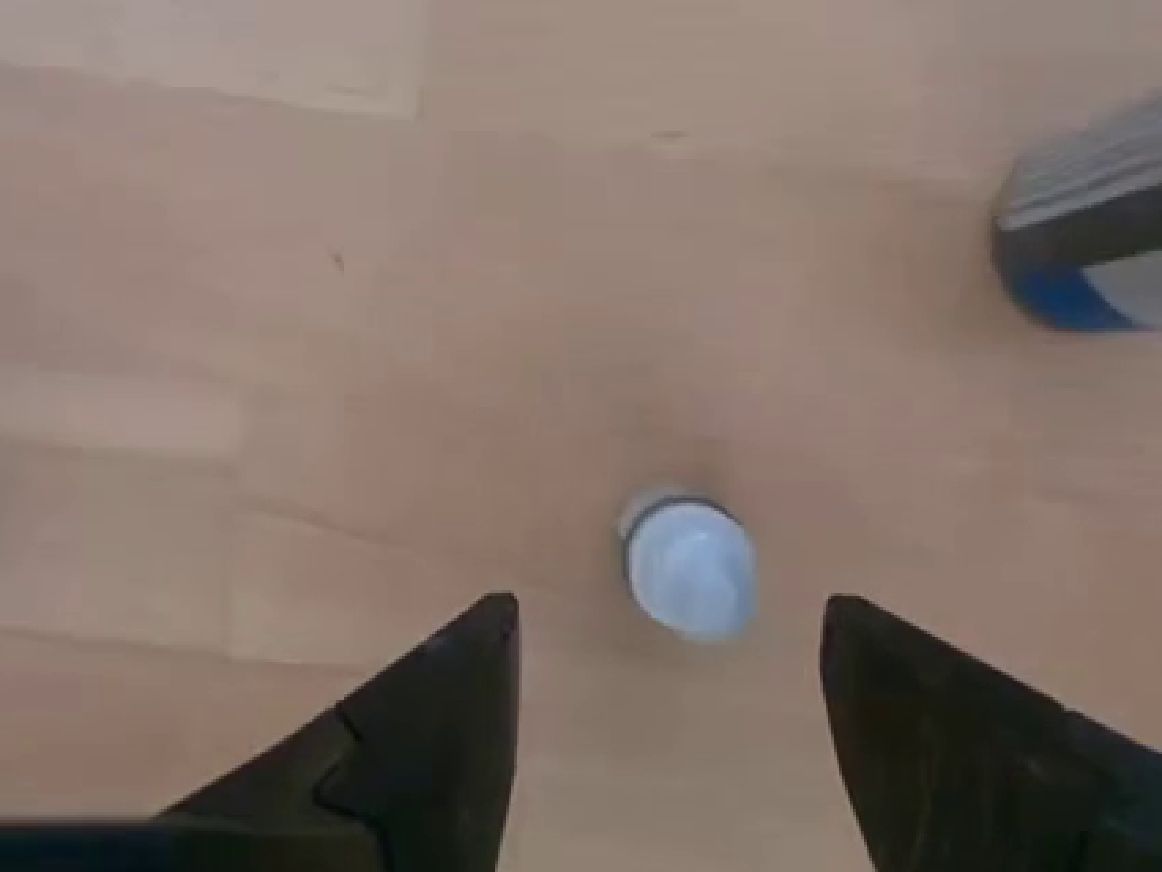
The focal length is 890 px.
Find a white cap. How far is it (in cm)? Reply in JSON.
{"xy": [690, 545], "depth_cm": 11.7}
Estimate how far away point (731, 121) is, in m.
0.146
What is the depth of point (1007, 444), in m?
0.152
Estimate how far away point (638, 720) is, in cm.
15.5
